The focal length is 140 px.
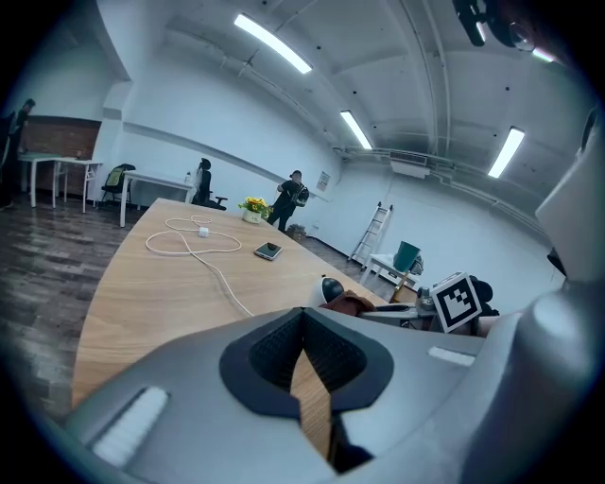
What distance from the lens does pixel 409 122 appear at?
6.500 feet

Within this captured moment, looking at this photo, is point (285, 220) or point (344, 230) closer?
point (285, 220)

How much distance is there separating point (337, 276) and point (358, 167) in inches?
183.92

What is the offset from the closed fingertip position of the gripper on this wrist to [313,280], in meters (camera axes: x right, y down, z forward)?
(0.034, 0.094, 0.384)

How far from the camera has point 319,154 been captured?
12.380ft

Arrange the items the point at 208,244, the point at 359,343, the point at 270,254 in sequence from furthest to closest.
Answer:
1. the point at 270,254
2. the point at 208,244
3. the point at 359,343

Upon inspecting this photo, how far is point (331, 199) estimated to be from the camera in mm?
4750

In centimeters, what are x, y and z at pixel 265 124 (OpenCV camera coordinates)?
(-78.2, -247.4, 255.3)

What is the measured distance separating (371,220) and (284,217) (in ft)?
7.766

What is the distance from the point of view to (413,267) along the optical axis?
1.340m

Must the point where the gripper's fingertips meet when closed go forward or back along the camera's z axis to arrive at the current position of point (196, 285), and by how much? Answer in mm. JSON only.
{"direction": "forward", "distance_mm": 146}

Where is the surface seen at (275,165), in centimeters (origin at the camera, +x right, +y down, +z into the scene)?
(-61.5, -173.7, 316.2)

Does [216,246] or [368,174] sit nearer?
[216,246]

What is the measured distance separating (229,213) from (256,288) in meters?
0.838

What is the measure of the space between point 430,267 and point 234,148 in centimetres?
499.5

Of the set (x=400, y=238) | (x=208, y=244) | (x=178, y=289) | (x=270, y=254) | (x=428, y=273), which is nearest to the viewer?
(x=178, y=289)

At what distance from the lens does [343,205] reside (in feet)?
14.460

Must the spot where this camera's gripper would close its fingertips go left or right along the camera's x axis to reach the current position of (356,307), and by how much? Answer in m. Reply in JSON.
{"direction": "right", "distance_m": 0.089}

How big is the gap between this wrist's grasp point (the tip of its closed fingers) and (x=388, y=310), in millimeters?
212

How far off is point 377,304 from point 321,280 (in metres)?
0.348

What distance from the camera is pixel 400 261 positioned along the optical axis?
4.169ft

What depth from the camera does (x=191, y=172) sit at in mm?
2185

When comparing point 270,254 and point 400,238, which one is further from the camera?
point 400,238

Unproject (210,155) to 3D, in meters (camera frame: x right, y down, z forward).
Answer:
(-1.775, -1.626, 2.279)

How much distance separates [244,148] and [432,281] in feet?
16.617

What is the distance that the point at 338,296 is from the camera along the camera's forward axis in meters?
0.243

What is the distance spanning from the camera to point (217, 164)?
245.1cm
